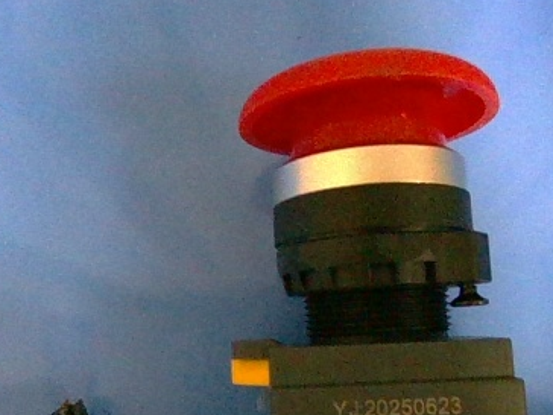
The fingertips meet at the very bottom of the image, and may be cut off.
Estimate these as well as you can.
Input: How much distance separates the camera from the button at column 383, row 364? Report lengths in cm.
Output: 7.6 centimeters
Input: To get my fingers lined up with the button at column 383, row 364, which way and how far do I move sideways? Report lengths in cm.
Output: right: 0.5 centimeters
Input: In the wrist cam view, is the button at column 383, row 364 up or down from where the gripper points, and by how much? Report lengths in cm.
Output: up: 2.2 centimeters
